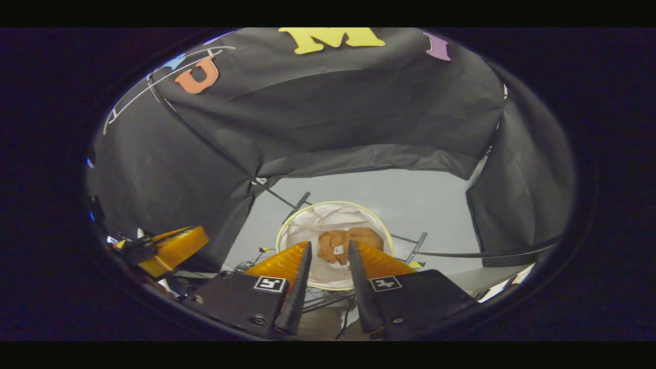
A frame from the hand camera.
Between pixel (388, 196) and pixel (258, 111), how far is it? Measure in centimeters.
The distance is about 84.8 centimeters.
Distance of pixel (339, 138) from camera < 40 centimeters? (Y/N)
N
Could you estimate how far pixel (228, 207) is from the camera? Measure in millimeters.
Estimated at 1115 millimeters.
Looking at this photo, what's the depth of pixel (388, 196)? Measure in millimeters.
Approximately 815 millimeters.
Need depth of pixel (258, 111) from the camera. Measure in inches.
22.2 inches from the camera.
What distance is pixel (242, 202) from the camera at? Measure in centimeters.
121.4 centimeters from the camera.
